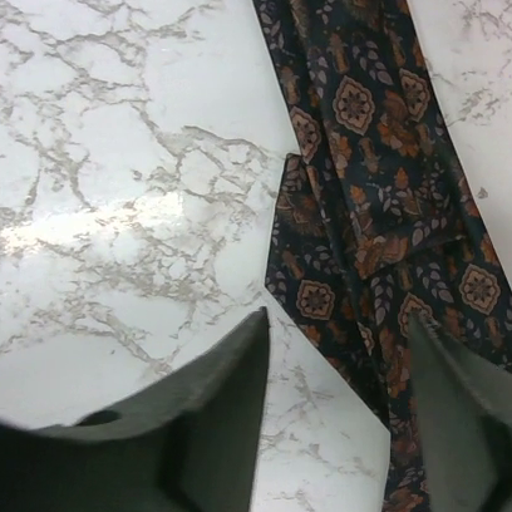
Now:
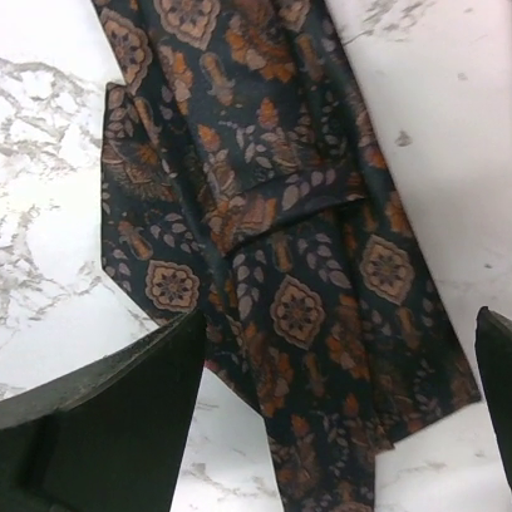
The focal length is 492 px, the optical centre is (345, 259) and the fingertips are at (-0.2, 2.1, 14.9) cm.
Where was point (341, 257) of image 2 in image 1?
[446, 280]
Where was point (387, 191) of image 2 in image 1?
[481, 233]
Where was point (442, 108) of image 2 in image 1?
[510, 172]
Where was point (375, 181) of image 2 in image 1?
[472, 225]
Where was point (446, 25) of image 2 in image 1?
out of view
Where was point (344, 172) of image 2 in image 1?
[452, 219]
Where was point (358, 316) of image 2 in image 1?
[458, 323]
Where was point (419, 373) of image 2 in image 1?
[501, 365]
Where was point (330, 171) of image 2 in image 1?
[443, 218]
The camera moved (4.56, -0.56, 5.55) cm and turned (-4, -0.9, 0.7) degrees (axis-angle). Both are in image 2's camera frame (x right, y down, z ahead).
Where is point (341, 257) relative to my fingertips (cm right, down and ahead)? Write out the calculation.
Match in image 1: (446, 280)
Lens distortion: small
Corrected for the turn = (446, 280) rotated by (4, 0.9, -0.7) degrees = (454, 244)
Disparity in x = 454 − 341 = 113 px
Pixels from centre = 454 − 345 = 109 px
Depth = (focal length × move right − pixels from centre × move ahead) / disparity = (492 × 4.56 − 109 × 5.55) / 113 = (2243.52 − 604.95) / 113 = 1638.57 / 113 = 14.5 cm
Right of the camera = (x − centre x) × depth / focal length = (341 − 345) × 14.5 / 492 = -0.1 cm
Down from the camera = (y − centre y) × depth / focal length = (257 − 259) × 14.5 / 492 = -0.1 cm
Offset = (right, down, depth) − fingertips = (-0.1, -0.1, 14.5) − (-0.2, 2.1, 14.9) = (0.1, -2.2, -0.4) cm
Is that point where the fingertips would close? maybe
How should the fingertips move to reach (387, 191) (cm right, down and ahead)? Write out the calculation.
Match in image 1: (481, 233)
Lens distortion: small
Corrected for the turn = (481, 233) rotated by (4, 0.9, -0.7) degrees = (490, 196)
Disparity in x = 490 − 387 = 103 px
Pixels from centre = 490 − 345 = 145 px
Depth = (focal length × move right − pixels from centre × move ahead) / disparity = (492 × 4.56 − 145 × 5.55) / 103 = (2243.52 − 804.75) / 103 = 1438.77 / 103 = 14.0 cm
Right of the camera = (x − centre x) × depth / focal length = (387 − 345) × 14.0 / 492 = 1.2 cm
Down from the camera = (y − centre y) × depth / focal length = (191 − 259) × 14.0 / 492 = -1.9 cm
Offset = (right, down, depth) − fingertips = (1.2, -1.9, 14.0) − (-0.2, 2.1, 14.9) = (1.4, -4.0, -0.9) cm
Is that point where the fingertips would close? no
